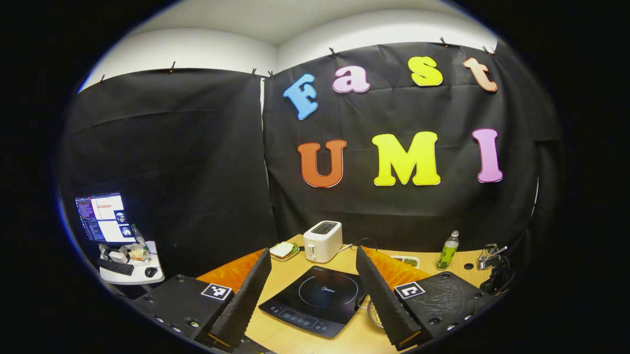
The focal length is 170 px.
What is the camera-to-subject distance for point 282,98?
3.669 ft

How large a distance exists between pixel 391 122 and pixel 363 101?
8.34 inches

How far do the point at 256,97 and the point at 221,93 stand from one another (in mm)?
288

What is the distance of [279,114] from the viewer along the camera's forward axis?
1164mm

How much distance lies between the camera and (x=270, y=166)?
1.183m

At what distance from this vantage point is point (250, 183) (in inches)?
43.12

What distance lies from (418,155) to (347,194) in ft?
1.540

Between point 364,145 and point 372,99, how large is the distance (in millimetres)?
303

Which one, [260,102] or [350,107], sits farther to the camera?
[260,102]

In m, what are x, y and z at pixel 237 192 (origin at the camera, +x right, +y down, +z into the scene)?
(-0.504, 0.112, 1.026)

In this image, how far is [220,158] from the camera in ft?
3.108

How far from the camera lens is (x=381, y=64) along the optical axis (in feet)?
2.377

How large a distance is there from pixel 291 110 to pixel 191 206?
0.965m

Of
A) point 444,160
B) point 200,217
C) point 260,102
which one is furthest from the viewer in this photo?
point 260,102

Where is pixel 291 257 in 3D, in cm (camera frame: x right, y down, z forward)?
(-11.7, 46.1, 76.6)

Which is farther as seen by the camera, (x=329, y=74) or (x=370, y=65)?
(x=329, y=74)

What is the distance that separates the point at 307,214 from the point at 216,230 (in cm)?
61.9

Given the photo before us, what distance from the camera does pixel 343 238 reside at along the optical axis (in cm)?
99.6

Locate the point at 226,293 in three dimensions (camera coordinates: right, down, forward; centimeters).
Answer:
(-4.8, 7.0, 6.0)

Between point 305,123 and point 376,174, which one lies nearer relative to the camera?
point 376,174

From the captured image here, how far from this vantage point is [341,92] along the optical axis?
900mm

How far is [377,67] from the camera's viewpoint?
29.08 inches

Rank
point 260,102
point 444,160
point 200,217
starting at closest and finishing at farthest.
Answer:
point 444,160 → point 200,217 → point 260,102
